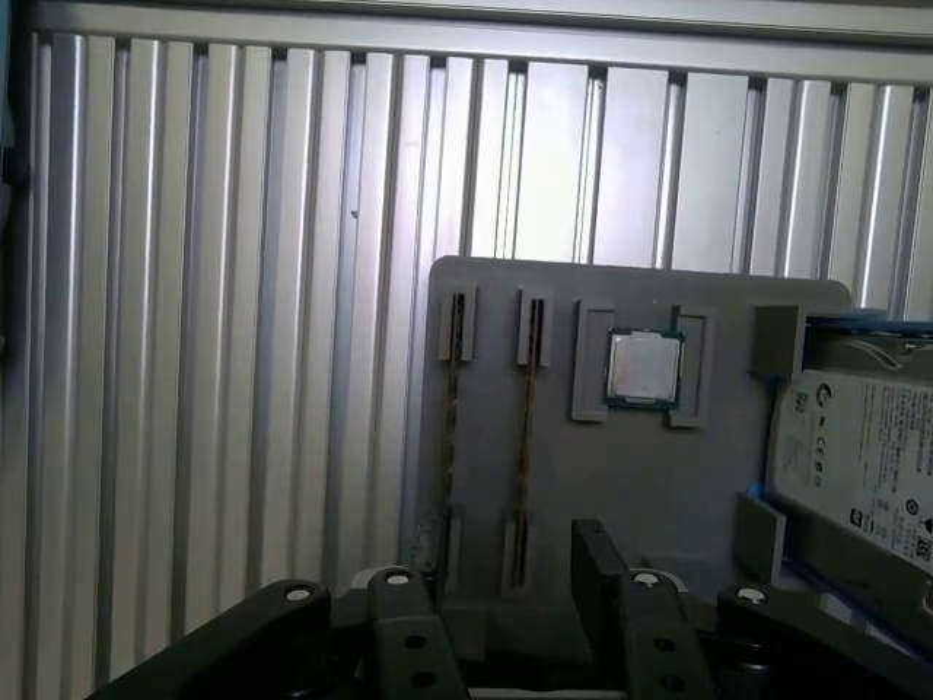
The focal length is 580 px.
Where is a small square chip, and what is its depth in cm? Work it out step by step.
Position in the image: (643, 372)
Edge pixels: (641, 408), (646, 331)
Apparent size = sqrt((646 - 641)**2 + (408 - 331)**2) = 77 px
Actual size ~ 3.7 cm
Depth = focal length * actual size / apparent size = 580 * 3.7 / 77 = 27.9 cm
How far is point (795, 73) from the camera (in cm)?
27.7
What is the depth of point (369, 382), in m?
0.29
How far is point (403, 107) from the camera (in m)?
0.28
